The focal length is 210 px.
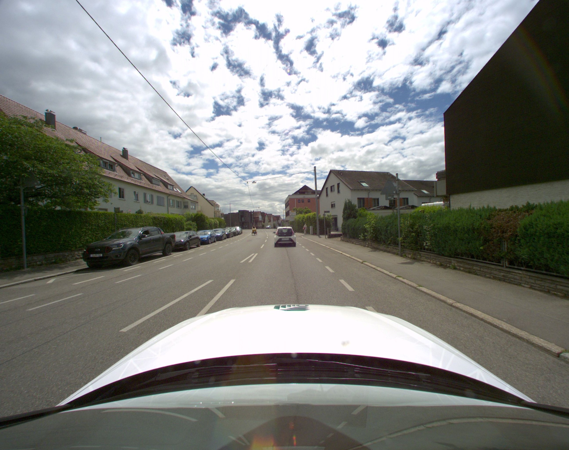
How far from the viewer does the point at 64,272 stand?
8.70 meters

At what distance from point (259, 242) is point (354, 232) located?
31.3 ft

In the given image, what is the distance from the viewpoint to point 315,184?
28.5 m

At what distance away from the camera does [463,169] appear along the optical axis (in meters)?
10.3

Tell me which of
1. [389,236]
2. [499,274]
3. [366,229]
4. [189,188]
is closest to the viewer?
[499,274]

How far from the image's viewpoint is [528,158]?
8.18m

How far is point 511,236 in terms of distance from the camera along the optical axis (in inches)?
189

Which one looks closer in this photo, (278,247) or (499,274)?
(499,274)

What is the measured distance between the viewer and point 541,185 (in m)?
7.97

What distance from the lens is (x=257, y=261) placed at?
9.23m

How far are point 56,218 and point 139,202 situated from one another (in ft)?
72.3

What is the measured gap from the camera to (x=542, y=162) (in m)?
7.79

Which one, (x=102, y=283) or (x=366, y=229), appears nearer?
(x=102, y=283)

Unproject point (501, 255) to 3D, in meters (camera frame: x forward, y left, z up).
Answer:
(5.03, -5.04, -0.74)

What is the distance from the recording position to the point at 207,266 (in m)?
8.38

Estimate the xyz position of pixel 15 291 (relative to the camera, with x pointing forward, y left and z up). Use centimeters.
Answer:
(623, 799, -196)

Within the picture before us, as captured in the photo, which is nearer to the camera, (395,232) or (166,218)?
(395,232)

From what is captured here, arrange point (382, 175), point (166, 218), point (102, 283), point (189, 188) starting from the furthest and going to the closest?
point (189, 188)
point (382, 175)
point (166, 218)
point (102, 283)

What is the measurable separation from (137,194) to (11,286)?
2678 centimetres

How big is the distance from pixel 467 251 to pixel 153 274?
9.87m

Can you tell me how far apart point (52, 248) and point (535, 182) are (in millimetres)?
20973

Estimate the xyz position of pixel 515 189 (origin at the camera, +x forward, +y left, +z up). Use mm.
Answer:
(8660, -9250, 1393)

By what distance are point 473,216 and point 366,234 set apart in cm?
664
